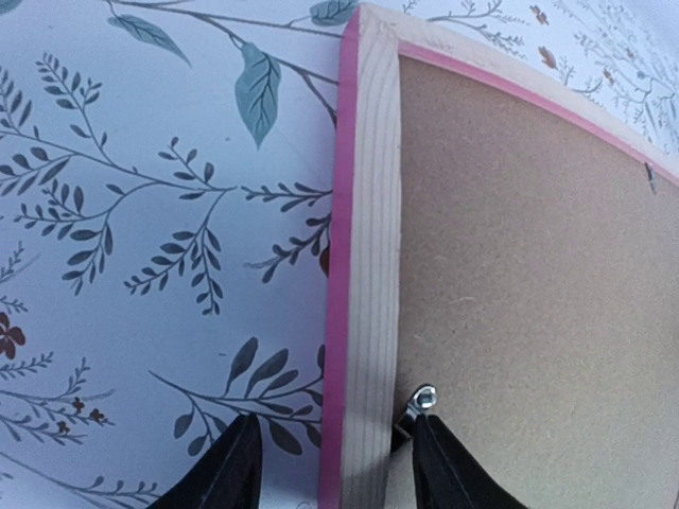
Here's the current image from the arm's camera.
### How far does the camera sit from the spot at (446, 462) in meters?
0.067 metres

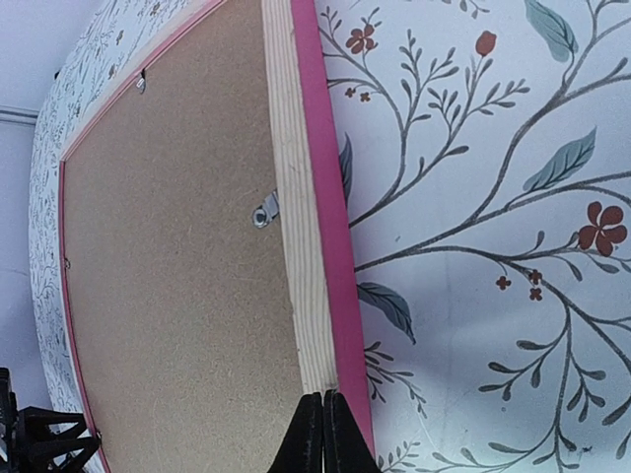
### How far does the camera sit from the spot at (591, 110) in meters?
0.072 metres

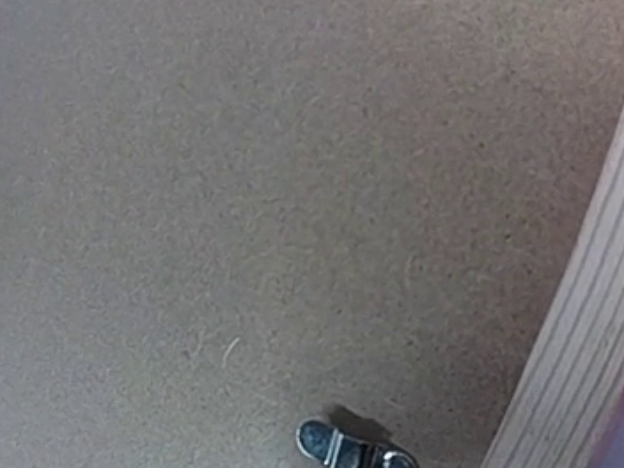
### How far does the camera sit from the spot at (585, 355) in meters?
0.080 metres

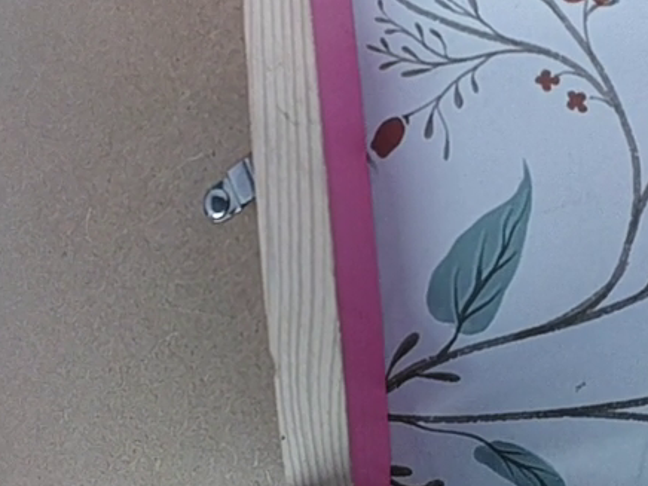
### How far does the camera sit from the spot at (541, 61) in meters?
0.084 metres

